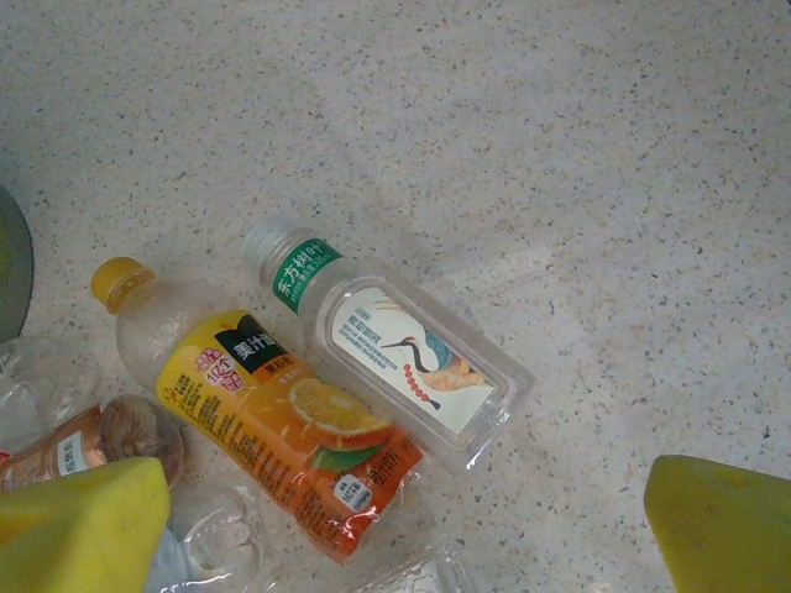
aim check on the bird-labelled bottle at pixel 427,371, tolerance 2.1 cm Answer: No.
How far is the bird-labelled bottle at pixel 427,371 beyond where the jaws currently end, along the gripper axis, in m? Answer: About 0.107 m.
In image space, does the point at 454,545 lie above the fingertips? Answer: No.
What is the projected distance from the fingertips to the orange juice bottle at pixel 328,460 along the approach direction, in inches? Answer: About 3.4 in.
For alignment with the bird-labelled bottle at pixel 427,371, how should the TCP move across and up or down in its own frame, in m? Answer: 0.011 m to the right, 0.048 m down.
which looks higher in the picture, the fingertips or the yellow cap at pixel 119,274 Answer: The yellow cap at pixel 119,274.
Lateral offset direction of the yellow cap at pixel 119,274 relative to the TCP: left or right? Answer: Left.
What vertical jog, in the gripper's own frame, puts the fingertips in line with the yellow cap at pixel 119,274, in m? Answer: 0.031 m down.
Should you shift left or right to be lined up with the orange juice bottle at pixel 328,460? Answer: Left.
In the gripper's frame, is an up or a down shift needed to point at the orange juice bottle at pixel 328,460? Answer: Down.
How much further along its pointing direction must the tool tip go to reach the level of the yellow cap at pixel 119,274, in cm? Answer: About 17.3 cm.
